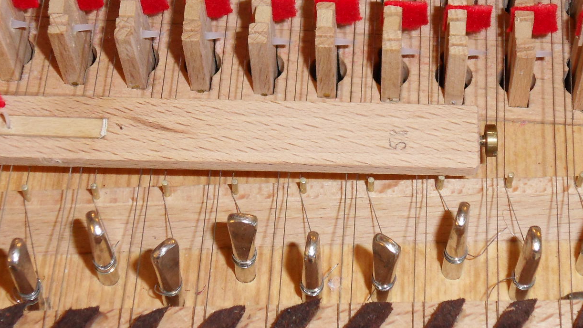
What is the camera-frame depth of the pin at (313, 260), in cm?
27.8
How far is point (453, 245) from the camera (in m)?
0.28
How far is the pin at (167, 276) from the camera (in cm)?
27.8
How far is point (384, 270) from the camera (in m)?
0.28
